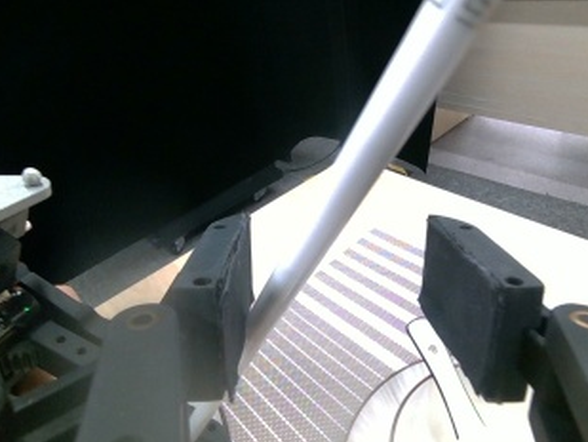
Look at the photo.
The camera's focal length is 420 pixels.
- farther one between the point at (408, 183) and the point at (358, 353): point at (408, 183)
- the point at (65, 241) camera depth (inches): 48
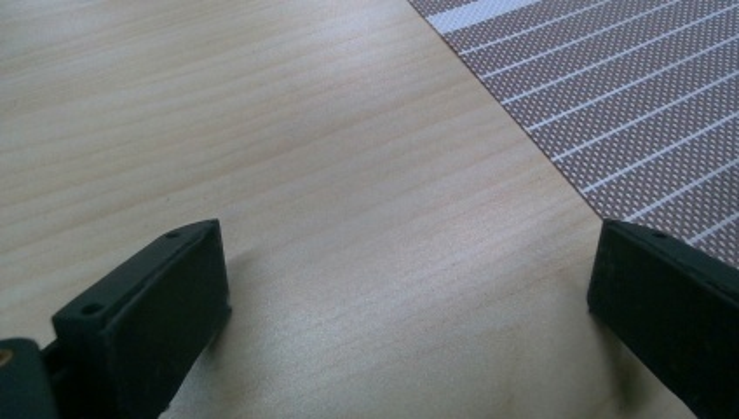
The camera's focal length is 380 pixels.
- the point at (391, 233) camera depth (inches): 4
